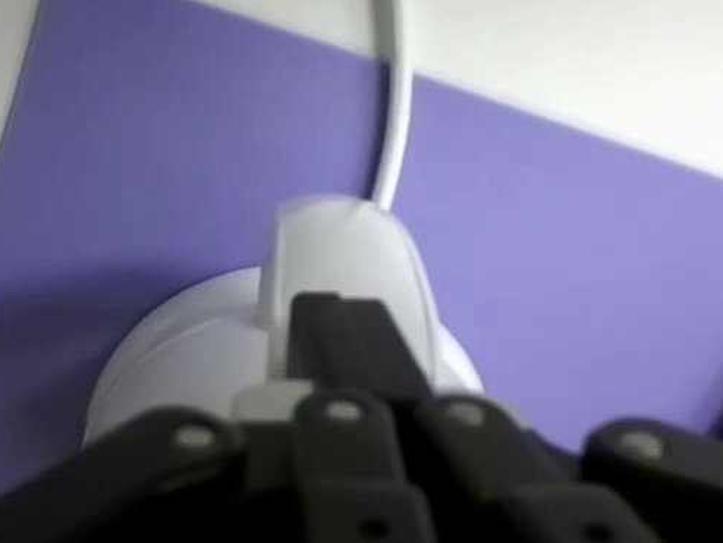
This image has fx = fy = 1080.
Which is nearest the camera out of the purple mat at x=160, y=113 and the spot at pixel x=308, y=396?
It's the spot at pixel x=308, y=396.
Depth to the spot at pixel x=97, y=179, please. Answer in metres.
I'd say 0.330 metres.
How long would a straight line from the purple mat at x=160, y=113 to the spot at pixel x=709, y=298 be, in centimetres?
About 17.9 centimetres.
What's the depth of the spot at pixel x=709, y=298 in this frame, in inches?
Looks like 14.2 inches.
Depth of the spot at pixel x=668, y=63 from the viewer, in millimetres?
About 335 millimetres.
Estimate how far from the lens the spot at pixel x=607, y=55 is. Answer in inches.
It's roughly 13.1 inches from the lens.
